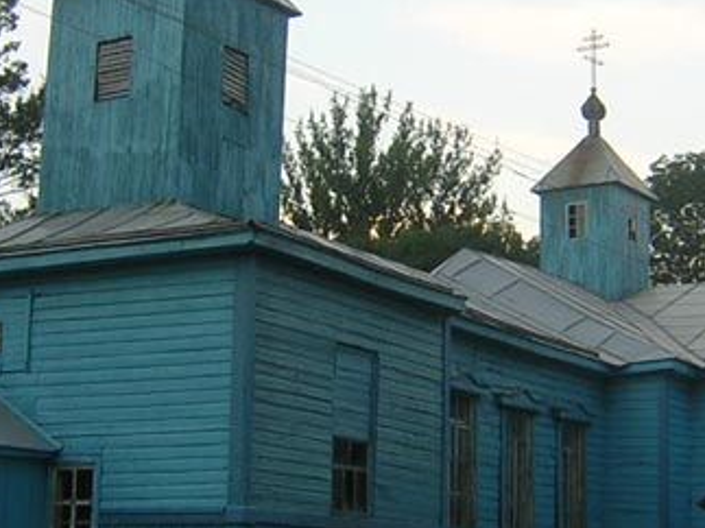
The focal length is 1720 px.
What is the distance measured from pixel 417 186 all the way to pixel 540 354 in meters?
30.4

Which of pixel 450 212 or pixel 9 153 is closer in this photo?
pixel 9 153

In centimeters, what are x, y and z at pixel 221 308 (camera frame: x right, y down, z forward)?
(-132, 45, 1746)

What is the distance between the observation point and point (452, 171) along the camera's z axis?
54.3 meters

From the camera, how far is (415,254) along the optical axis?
4724 cm

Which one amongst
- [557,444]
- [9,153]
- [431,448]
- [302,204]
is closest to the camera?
[431,448]

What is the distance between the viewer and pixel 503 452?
23.0 meters

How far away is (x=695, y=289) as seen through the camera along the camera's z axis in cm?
2976

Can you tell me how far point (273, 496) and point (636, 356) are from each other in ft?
31.6

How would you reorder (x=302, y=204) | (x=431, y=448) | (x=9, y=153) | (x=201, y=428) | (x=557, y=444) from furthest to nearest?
1. (x=302, y=204)
2. (x=9, y=153)
3. (x=557, y=444)
4. (x=431, y=448)
5. (x=201, y=428)

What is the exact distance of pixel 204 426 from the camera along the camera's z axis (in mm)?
17275

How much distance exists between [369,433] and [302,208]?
34.2 m

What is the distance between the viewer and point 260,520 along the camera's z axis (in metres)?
17.1

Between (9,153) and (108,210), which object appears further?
(9,153)

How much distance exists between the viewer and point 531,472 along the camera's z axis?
77.2ft

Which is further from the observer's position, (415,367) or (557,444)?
(557,444)

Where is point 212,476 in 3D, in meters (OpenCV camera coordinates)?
(-1.37, 2.10, 17.15)

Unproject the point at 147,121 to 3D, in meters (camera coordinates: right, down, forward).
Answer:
(-2.45, -1.71, 20.62)

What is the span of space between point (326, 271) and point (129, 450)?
9.08 ft

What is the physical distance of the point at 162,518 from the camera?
17360 mm

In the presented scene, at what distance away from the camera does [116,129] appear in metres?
20.9

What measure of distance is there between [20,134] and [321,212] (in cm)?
1867

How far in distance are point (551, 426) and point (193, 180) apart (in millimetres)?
6793
